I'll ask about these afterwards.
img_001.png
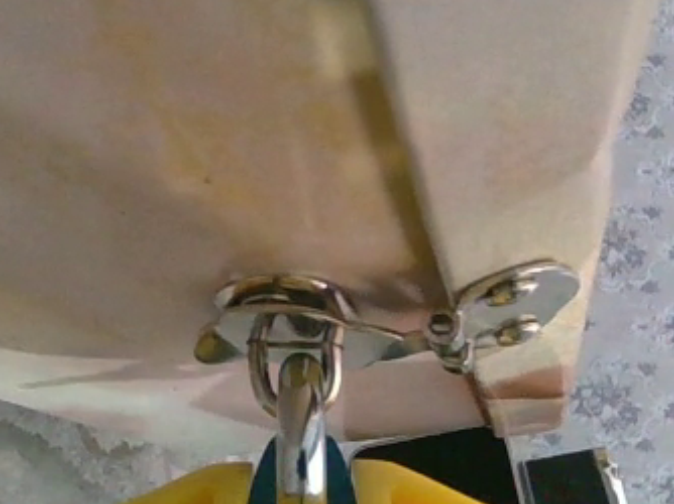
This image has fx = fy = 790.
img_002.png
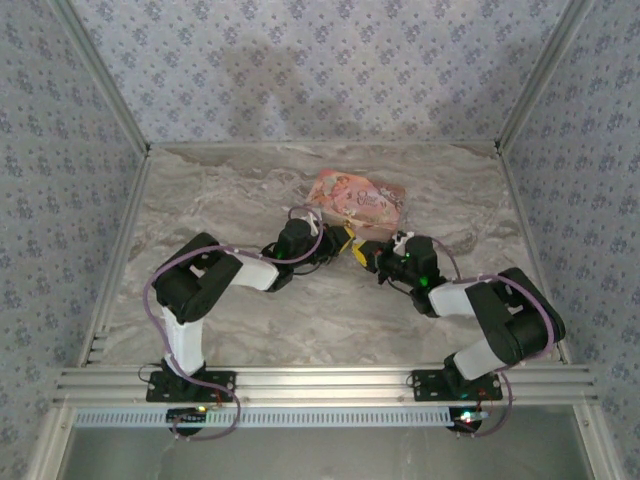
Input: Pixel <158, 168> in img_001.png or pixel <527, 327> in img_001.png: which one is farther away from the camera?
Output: pixel <527, 327> in img_001.png
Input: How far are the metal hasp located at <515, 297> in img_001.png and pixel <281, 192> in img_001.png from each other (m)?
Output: 0.031 metres
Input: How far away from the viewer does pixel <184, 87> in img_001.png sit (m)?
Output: 0.053 metres
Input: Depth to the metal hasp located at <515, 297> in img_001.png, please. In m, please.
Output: 0.085 metres
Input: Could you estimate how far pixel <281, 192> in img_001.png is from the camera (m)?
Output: 0.066 metres
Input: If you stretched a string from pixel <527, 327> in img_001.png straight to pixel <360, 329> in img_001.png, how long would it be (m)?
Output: 0.020 metres
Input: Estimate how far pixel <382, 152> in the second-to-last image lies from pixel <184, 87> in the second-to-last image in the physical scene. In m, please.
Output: 0.016 metres
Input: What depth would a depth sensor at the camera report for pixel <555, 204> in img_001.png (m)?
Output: 0.072 metres
